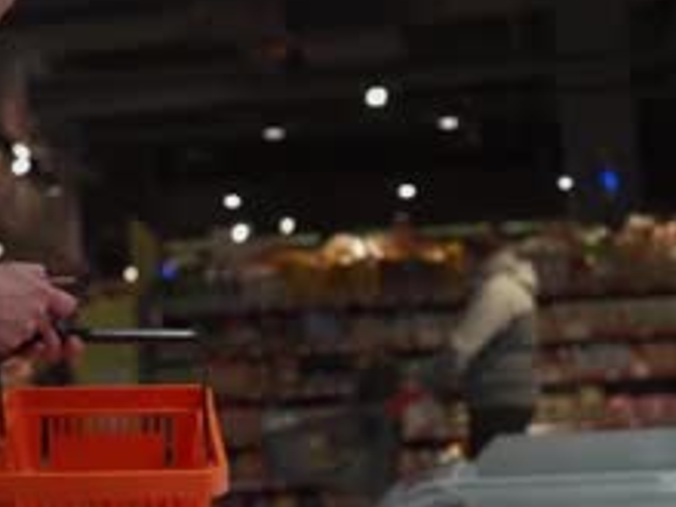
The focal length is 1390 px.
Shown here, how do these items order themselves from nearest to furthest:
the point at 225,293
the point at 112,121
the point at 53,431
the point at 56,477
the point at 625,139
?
1. the point at 56,477
2. the point at 53,431
3. the point at 225,293
4. the point at 625,139
5. the point at 112,121

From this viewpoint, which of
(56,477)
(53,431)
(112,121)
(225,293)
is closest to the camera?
(56,477)

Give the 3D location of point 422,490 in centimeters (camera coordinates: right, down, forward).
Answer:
(22, 61, 361)

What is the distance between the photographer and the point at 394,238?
33.1ft

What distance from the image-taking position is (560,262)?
9835mm

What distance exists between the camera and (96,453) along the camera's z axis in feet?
6.03

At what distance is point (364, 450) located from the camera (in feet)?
29.5

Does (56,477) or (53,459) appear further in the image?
(53,459)

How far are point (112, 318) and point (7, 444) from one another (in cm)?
778

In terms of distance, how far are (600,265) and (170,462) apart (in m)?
8.26

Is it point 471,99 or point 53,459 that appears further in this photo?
point 471,99

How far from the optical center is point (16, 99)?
10698 millimetres

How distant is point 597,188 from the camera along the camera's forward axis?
44.2 feet

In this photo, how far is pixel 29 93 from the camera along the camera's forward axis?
12.8m

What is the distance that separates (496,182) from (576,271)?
10.3 metres

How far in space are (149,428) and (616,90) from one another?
1092 centimetres

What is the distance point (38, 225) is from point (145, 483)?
34.5 feet

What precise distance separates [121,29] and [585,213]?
5.19 m

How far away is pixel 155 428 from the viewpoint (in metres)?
1.85

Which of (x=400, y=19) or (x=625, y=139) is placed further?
(x=625, y=139)

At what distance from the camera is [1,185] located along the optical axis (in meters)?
10.6

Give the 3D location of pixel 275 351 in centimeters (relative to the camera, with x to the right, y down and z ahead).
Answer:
(-45, 69, 981)

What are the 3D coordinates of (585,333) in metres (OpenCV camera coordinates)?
(1.68, 0.55, 9.67)
